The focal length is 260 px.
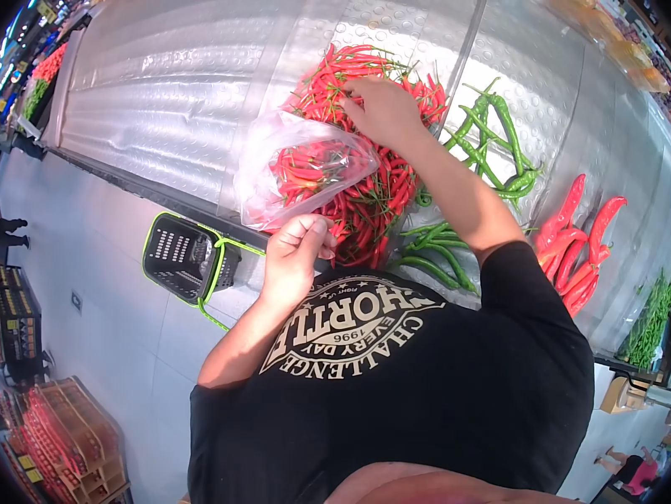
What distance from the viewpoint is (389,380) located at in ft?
0.662

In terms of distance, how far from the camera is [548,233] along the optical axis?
16.26 inches

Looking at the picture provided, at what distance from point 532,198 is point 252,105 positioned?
2.237ft

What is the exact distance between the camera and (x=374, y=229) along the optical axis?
517 mm

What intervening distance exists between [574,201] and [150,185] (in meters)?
1.153

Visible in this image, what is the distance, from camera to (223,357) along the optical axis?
0.335m

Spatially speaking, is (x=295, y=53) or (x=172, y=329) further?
(x=172, y=329)

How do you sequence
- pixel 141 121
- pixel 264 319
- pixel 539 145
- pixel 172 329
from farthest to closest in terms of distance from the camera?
pixel 172 329
pixel 141 121
pixel 539 145
pixel 264 319

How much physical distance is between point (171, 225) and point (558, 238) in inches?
64.65

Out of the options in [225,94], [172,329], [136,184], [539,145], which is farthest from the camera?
[172,329]

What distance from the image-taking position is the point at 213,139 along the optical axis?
56.9cm

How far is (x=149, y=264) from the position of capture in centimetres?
113.1

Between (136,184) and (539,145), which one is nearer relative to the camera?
(539,145)

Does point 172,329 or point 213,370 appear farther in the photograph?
point 172,329

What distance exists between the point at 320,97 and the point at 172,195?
513 millimetres

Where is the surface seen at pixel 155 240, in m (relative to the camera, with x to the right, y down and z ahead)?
(-0.972, -0.061, 1.150)

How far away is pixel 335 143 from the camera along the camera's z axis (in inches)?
17.17

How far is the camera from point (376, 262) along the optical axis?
54.5 centimetres

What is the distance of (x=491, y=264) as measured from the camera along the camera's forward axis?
12.25 inches

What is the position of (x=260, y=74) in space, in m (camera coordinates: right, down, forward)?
(-0.174, -0.407, 0.476)

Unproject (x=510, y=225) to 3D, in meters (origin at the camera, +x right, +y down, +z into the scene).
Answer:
(0.251, -0.037, 0.307)

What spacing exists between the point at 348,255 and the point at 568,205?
516 millimetres

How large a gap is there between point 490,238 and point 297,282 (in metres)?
0.274
